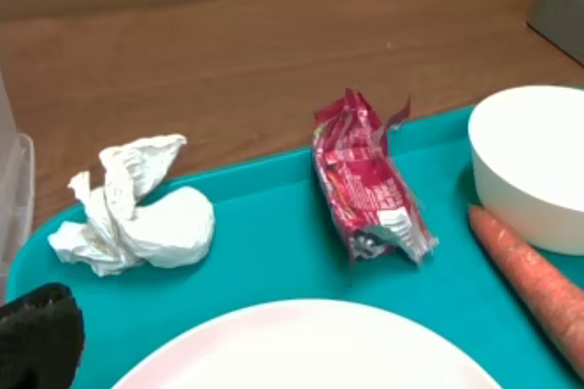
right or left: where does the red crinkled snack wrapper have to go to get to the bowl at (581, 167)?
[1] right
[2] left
[1] right

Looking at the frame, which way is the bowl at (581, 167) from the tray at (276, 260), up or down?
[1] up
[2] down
[1] up

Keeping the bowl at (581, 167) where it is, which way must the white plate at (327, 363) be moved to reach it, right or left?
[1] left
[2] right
[2] right

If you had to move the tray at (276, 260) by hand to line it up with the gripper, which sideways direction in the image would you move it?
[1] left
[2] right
[2] right

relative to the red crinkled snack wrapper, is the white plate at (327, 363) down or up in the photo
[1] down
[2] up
[1] down

